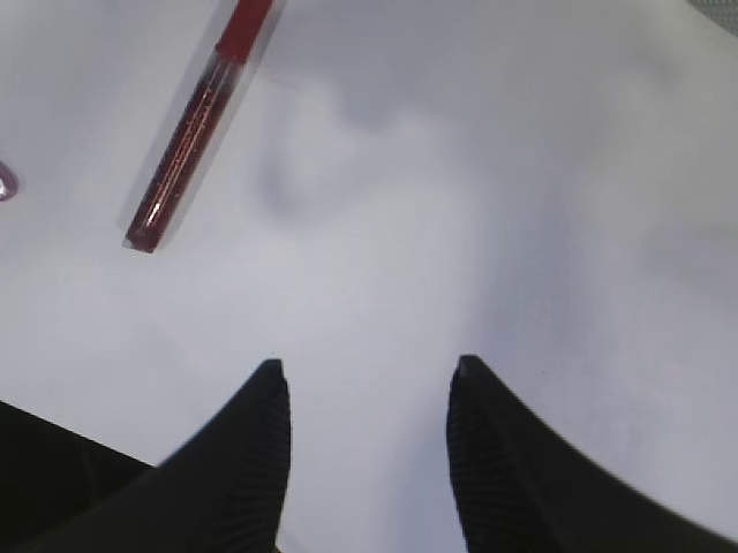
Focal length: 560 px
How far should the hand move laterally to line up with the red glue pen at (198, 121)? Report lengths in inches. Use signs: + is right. -2.7
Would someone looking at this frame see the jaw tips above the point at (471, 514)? yes
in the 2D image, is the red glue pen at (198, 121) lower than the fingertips no
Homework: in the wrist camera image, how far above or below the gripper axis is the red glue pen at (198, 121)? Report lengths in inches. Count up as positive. 0.9
